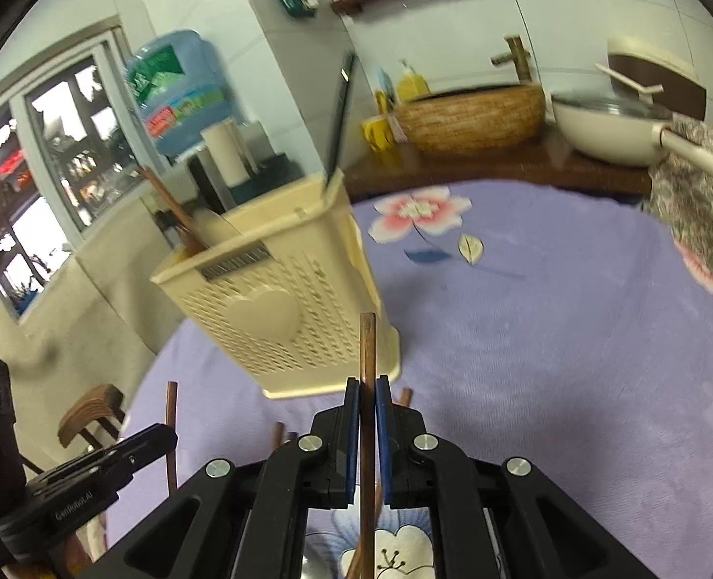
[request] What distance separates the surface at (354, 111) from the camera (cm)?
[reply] Roughly 87.5 cm
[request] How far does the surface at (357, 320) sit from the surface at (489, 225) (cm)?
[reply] Roughly 25.4 cm
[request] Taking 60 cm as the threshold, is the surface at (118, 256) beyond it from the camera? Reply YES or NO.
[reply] YES
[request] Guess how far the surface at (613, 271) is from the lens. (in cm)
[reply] Roughly 21.3 cm
